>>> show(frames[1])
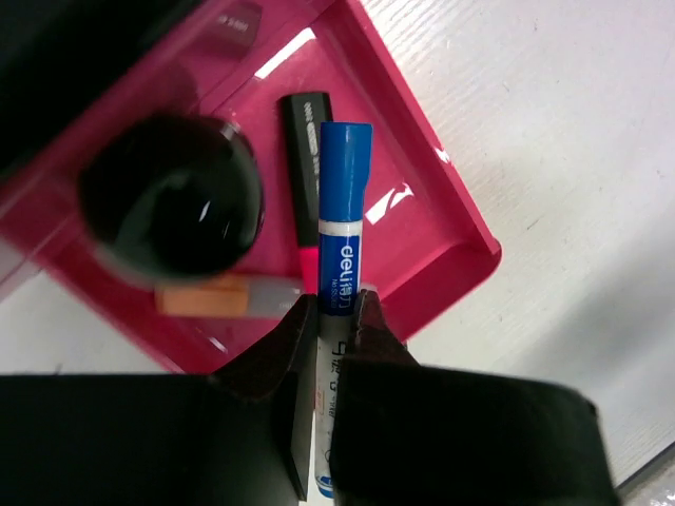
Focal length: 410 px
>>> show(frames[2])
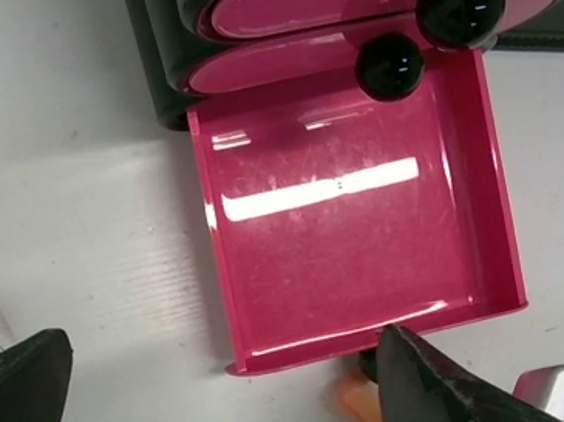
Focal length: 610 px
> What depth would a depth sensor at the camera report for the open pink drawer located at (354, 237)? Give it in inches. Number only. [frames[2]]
14.0
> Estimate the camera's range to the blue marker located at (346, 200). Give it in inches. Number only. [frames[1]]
5.0
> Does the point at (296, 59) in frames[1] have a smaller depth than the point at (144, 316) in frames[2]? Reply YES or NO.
YES.
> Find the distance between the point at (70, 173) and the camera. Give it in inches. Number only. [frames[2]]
12.9
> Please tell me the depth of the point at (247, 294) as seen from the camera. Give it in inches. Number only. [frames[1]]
8.3
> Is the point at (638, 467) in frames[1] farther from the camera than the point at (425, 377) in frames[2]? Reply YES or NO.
YES.
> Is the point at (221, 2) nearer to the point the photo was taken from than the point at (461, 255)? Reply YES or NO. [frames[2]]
YES.
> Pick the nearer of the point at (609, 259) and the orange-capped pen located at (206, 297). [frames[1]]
orange-capped pen located at (206, 297)
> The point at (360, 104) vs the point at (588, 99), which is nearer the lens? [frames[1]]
point at (360, 104)
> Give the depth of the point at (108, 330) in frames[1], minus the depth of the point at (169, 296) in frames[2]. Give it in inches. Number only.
-4.1
